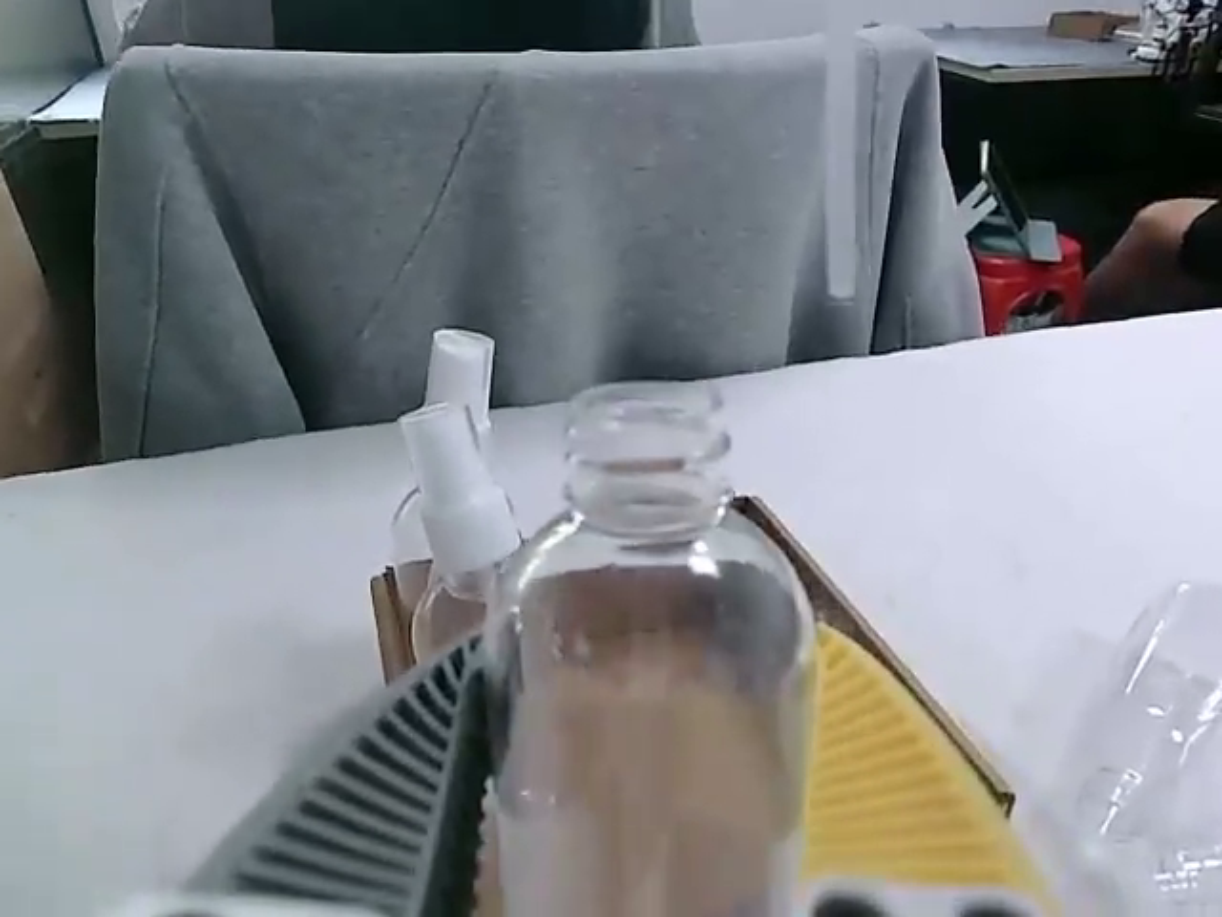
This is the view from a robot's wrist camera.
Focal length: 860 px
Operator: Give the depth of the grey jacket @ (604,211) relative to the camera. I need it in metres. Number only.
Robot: 0.433
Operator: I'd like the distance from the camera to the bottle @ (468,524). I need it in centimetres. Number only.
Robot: 19.8
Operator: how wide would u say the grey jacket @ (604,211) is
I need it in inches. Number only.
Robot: 6.6
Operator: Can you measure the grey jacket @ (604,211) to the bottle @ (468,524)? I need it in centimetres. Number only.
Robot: 27.4
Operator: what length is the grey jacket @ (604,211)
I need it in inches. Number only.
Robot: 16.9
